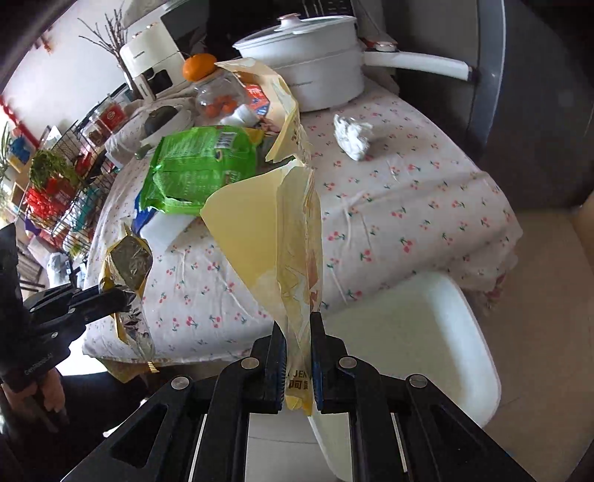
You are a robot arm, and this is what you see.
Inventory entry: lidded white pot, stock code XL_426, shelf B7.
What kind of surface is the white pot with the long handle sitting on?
It is sitting on a table covered with a white, floral-patterned cloth.
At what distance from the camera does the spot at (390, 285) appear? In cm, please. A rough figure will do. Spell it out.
twenty-one centimetres
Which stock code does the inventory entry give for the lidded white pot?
XL_426
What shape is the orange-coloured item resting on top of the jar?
Round
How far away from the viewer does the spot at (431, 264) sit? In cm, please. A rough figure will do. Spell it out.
twenty centimetres
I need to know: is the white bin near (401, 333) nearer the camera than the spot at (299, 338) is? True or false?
false
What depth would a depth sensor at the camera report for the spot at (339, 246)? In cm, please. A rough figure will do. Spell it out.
twenty-four centimetres
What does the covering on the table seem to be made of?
It seems to be made of fabric or a soft, cloth-like plastic.
